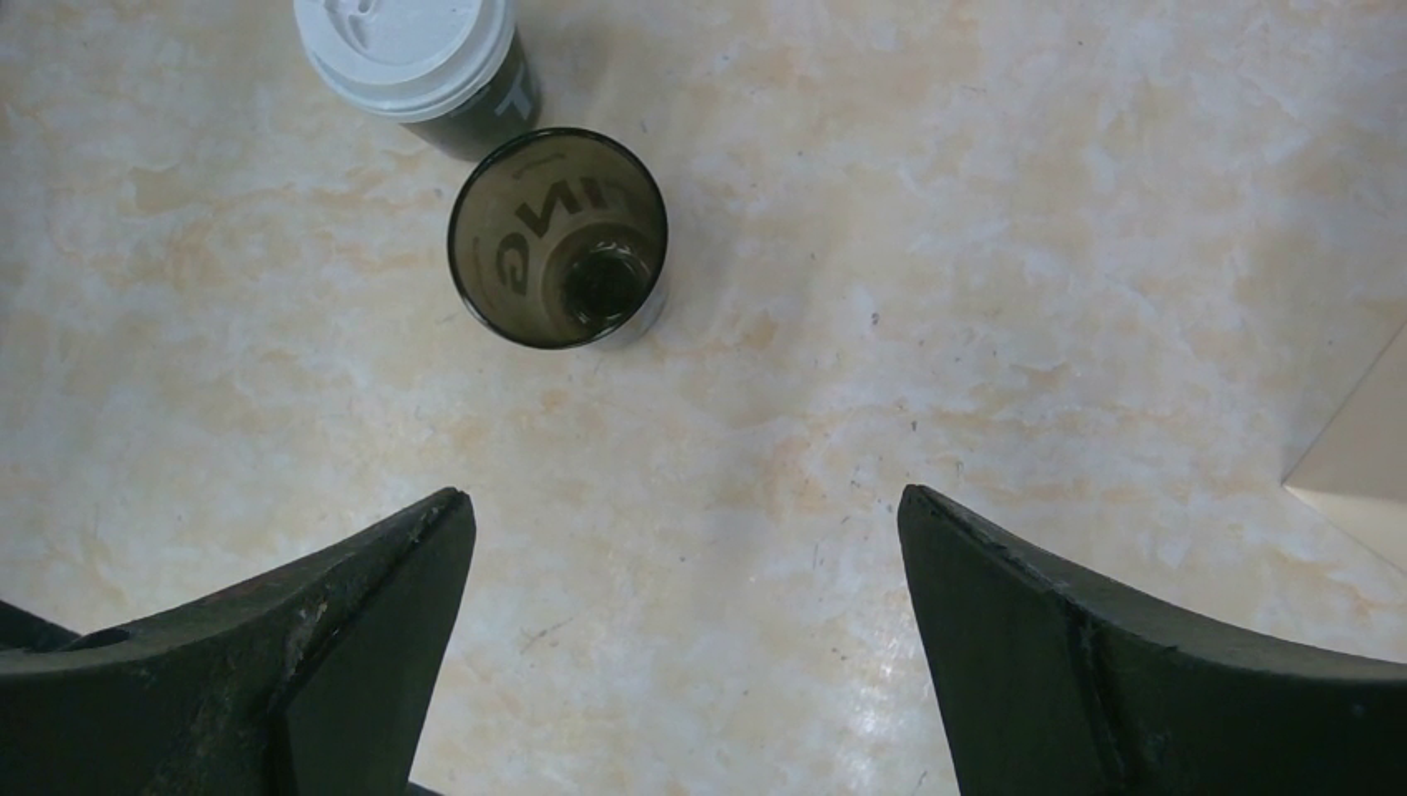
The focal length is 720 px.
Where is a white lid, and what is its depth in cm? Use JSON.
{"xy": [402, 53], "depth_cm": 28.4}
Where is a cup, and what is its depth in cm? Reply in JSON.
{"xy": [559, 224], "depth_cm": 34.9}
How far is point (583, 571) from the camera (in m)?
0.364
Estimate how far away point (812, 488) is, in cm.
35.7
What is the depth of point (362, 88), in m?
0.286
